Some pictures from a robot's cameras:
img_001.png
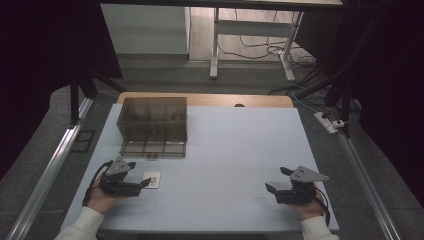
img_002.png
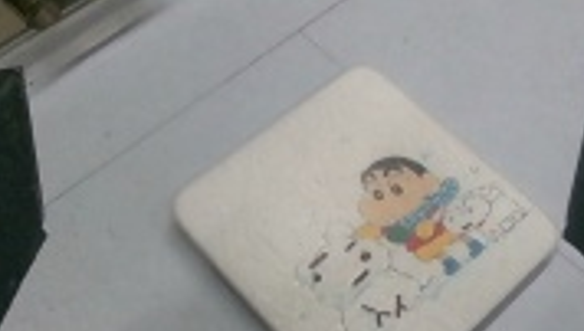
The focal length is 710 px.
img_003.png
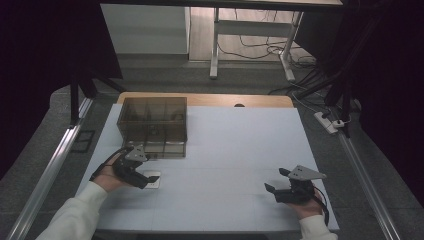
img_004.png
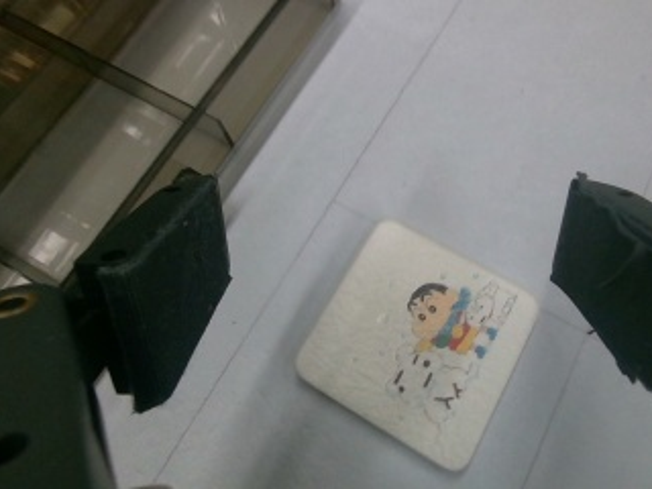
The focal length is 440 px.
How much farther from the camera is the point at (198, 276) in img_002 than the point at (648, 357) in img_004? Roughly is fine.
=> 7 centimetres
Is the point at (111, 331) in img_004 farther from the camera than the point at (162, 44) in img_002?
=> No
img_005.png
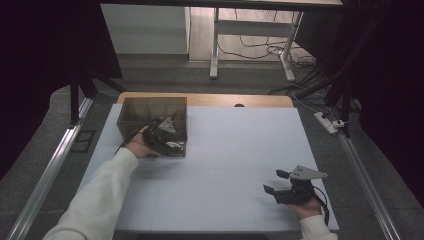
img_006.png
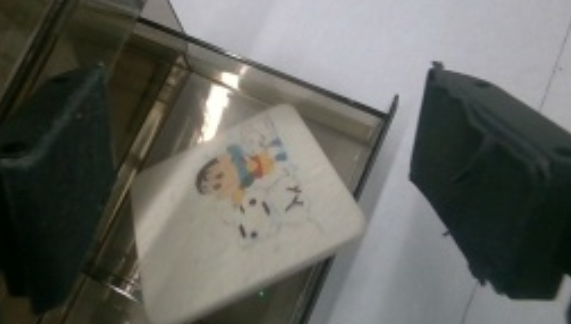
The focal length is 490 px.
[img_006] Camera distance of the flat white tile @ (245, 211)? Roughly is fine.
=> Roughly 14 centimetres
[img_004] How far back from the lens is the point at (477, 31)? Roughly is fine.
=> Roughly 17 centimetres
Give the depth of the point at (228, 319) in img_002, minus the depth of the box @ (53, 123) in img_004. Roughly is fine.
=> -4 centimetres
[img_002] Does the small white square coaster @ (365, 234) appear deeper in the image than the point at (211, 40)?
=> No
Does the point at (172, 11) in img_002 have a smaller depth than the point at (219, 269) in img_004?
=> No
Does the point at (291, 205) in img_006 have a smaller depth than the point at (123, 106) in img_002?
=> Yes
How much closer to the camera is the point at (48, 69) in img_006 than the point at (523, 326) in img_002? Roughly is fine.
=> 4 centimetres
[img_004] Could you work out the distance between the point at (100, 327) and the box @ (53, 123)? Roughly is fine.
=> Roughly 14 centimetres
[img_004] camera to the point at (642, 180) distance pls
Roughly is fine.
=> Roughly 14 centimetres
